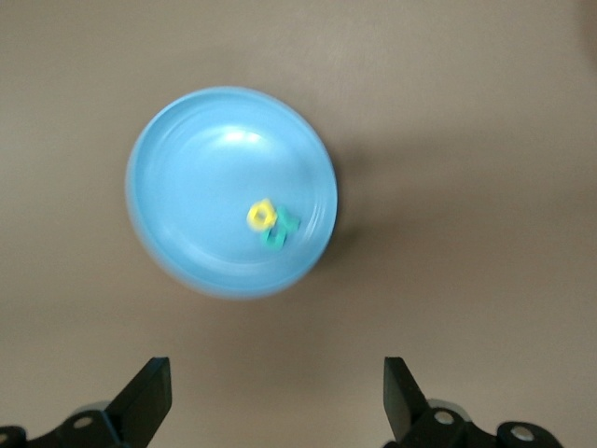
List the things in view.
Blue plate, small yellow and teal pieces, black gripper fingers
I'd like the distance from the camera to the blue plate located at (201, 176).
0.350 m
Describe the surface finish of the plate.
It is smooth and plain, with a slightly glossy finish that reflects a bright spot of light.
Looking at this photo, what's the depth of the spot at (54, 57)?
0.328 m
For this image, is the camera closer to the spot at (222, 319) or not, when compared with the spot at (354, 108)? Return a boolean.
false
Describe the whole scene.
A round blue plate sits on a plain beige surface, holding small yellow and teal pieces that look slightly blurry. Two black gripper fingers reach in from the bottom of the view. A soft shadow falls to the right of the plate.
